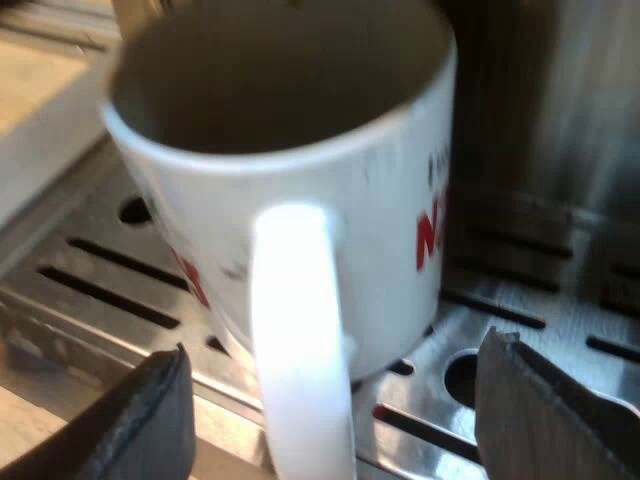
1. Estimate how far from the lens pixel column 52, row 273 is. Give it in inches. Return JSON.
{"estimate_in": 9.6}
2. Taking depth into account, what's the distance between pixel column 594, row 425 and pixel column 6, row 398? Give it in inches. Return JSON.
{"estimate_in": 10.2}
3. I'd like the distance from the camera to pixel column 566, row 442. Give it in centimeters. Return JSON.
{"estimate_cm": 9.0}
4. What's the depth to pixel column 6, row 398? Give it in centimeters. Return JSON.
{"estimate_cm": 26.8}
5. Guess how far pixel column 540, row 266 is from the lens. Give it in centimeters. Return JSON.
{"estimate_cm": 21.4}
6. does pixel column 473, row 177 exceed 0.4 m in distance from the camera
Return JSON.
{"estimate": false}
